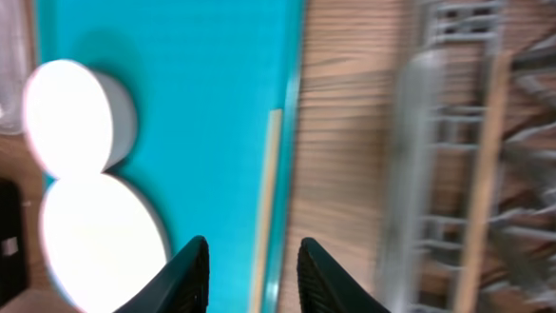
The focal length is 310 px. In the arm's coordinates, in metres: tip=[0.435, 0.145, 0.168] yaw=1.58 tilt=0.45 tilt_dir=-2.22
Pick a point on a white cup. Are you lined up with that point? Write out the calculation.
White cup: pixel (78, 107)
Spot straight below the gripper: (327, 152)
Offset right in the picture ~ -0.243 m
Offset up in the picture ~ 0.031 m
Picture right, in the arm's axes = (cos(yaw), sin(yaw)) = (cos(1.58), sin(1.58)) = (-0.009, 1.000)
Picture up, in the arm's axes = (-sin(yaw), cos(yaw)) = (-1.000, -0.009)
Move = offset right * picture right + offset up * picture up = -0.243 * (-0.009, 1.000) + 0.031 * (-1.000, -0.009) = (-0.029, -0.243) m
Goal = tip + move = (0.435, 0.145) + (-0.029, -0.243) = (0.406, -0.098) m
Distance to move = sqrt((-0.029)**2 + (-0.243)**2) = 0.245 m
Lined up (within 0.02 m)? 0.245 >= 0.02, so no
